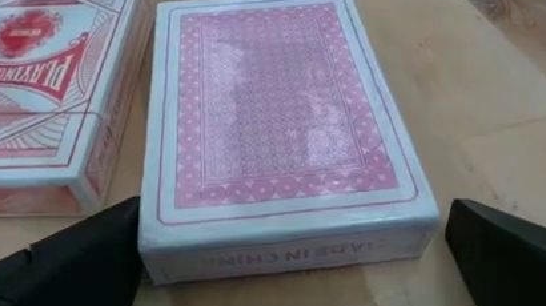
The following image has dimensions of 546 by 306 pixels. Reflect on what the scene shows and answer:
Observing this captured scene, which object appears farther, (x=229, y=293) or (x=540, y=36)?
(x=540, y=36)

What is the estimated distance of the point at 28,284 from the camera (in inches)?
2.45

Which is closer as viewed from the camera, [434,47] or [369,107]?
[369,107]

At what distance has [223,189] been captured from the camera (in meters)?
0.10

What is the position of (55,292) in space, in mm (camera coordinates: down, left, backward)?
(21, 34, -66)

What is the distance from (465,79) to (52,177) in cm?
13.0

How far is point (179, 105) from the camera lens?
114mm

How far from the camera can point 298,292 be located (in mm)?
103

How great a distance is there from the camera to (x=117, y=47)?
5.27 inches

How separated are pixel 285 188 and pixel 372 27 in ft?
0.31

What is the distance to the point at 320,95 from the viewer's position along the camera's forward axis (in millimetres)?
115

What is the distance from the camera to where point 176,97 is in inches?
4.54

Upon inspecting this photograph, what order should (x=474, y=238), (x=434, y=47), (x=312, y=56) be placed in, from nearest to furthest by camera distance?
(x=474, y=238) → (x=312, y=56) → (x=434, y=47)

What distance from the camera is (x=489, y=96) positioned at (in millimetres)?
141

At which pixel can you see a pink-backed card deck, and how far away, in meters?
(282, 128), 0.109 meters

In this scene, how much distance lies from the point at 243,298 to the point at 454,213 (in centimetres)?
5.5

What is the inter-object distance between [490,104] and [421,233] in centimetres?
6.5

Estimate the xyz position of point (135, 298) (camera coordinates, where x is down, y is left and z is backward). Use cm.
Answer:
(3.4, 3.3, -10.3)
